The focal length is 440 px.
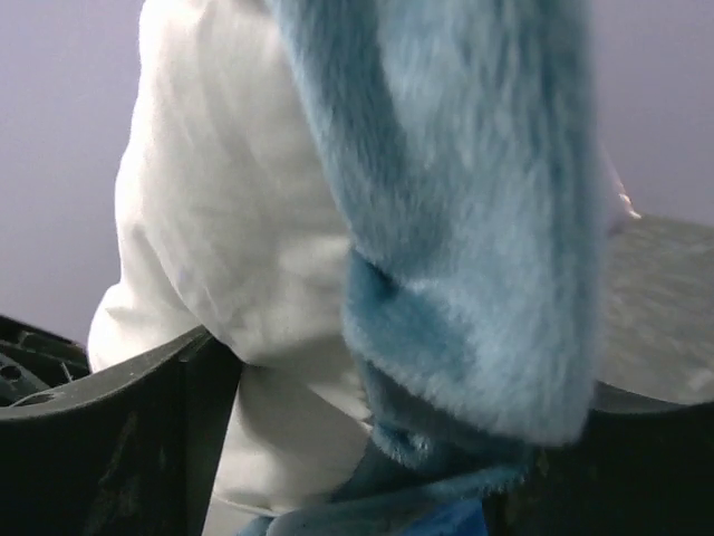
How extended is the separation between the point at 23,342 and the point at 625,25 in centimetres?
66.4

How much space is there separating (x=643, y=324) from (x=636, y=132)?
27.4cm

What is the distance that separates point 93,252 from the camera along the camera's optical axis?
0.584 m

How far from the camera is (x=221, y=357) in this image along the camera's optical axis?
0.114 m

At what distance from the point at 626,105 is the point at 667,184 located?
0.129 meters

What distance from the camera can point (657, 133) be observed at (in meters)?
0.576

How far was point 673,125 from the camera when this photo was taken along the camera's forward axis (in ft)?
1.797

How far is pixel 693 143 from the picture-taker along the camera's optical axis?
0.540 meters

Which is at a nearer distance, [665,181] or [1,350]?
[1,350]

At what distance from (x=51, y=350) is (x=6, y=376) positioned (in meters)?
0.027

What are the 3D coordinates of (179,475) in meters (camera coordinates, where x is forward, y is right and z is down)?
(0.093, -0.040, 0.045)

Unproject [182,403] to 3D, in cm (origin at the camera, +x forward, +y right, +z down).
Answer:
(9.4, -4.0, 3.0)

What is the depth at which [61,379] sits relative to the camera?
0.899 feet

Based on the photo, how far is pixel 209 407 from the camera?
107 millimetres

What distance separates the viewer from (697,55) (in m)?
0.466

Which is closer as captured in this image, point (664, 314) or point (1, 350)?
point (1, 350)

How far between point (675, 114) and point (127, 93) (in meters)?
0.672

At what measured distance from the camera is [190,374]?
0.098 m

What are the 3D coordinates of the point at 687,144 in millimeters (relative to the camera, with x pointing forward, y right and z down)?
(546, 406, -151)

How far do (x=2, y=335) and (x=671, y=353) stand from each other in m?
0.594

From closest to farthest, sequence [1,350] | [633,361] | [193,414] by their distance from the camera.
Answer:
[193,414], [1,350], [633,361]

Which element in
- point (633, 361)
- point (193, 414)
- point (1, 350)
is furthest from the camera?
point (633, 361)

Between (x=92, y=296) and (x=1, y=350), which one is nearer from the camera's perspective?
(x=1, y=350)
